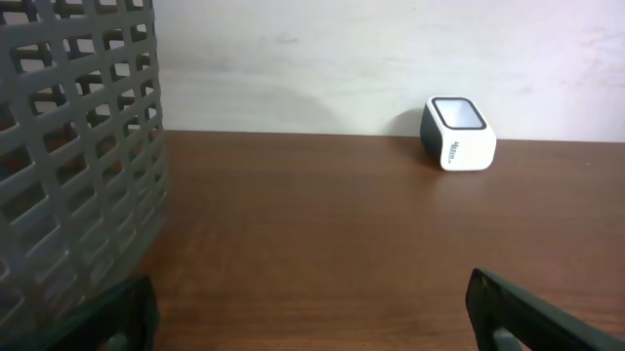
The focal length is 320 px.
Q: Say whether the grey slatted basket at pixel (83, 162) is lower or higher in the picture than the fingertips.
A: higher
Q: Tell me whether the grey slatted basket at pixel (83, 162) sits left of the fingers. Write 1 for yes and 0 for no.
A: 1
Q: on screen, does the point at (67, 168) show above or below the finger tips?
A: above
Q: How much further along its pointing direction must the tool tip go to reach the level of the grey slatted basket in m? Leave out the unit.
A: 0.133
